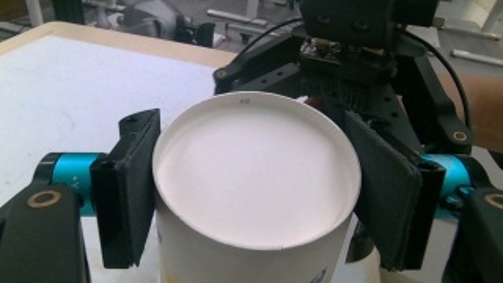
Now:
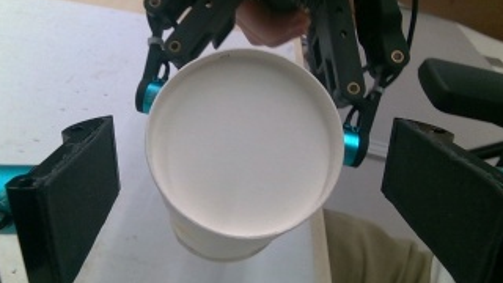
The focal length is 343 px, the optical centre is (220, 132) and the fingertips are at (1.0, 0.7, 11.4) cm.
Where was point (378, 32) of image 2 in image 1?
[433, 117]
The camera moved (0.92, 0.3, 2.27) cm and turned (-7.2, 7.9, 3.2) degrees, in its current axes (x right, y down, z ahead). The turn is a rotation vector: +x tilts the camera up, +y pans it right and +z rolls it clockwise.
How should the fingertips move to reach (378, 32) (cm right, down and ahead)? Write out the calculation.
Same point in image 1: (433, 117)
Lens distortion: too large to triangulate
Depth by eye: about 14.6 cm
Right of the camera = (x - centre x) * depth / focal length = (378 - 220) * 14.6 / 343 = 6.7 cm
Down from the camera = (y - centre y) * depth / focal length = (32 - 132) * 14.6 / 343 = -4.3 cm
Offset = (right, down, depth) - fingertips = (6.7, -4.3, 14.6) - (1.0, 0.7, 11.4) = (5.7, -5.0, 3.2) cm
Between the fingers? no
